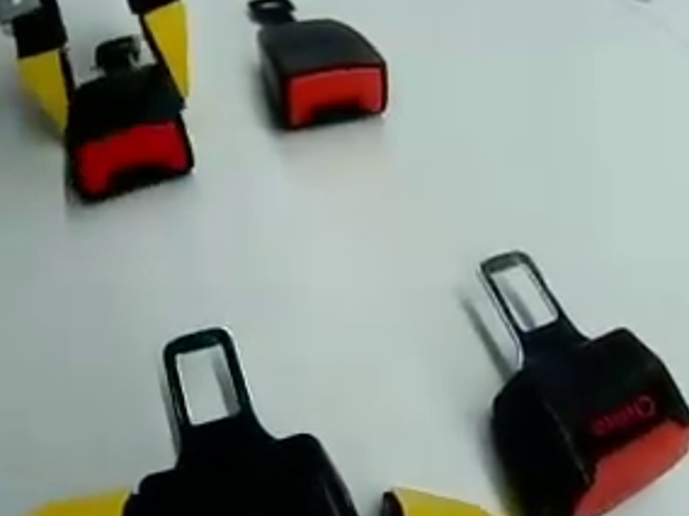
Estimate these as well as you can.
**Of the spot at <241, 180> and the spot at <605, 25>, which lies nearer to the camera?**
the spot at <241, 180>

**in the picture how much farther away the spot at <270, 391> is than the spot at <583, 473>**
4 centimeters

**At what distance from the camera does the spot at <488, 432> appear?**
15 centimeters

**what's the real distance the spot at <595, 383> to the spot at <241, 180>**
16 centimeters

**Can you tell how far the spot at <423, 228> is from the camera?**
20 centimeters

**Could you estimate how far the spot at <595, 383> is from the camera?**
13 centimeters

